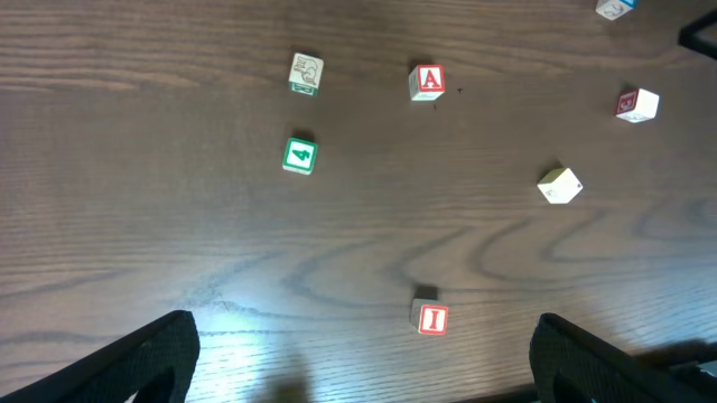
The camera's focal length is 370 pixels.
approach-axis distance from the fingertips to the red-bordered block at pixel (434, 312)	22.3cm
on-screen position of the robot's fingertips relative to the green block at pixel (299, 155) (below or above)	below
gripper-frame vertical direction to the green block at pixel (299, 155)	down
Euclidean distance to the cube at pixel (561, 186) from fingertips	40.2cm
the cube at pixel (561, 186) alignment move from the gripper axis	23.1cm right, 9.6cm down
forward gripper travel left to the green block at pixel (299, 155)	27.6cm
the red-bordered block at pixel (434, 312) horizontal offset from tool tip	7.7cm right
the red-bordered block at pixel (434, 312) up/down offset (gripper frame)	20.2cm down
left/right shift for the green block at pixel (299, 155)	6.1cm left
